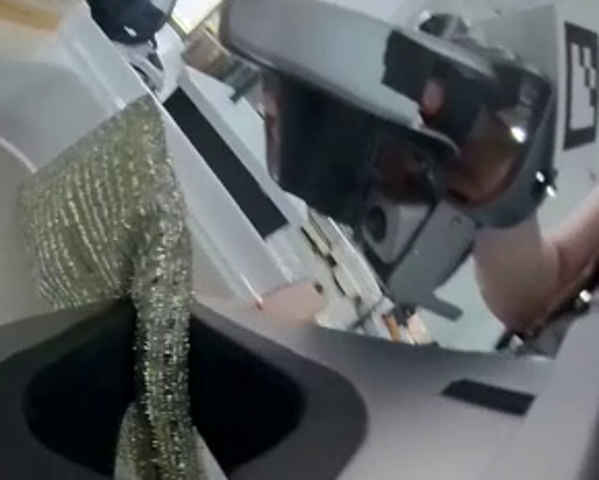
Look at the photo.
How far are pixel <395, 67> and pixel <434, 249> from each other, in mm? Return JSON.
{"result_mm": 82}
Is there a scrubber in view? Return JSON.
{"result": true}
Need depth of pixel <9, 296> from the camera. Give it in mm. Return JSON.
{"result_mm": 104}
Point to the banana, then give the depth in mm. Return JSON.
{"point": null, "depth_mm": null}
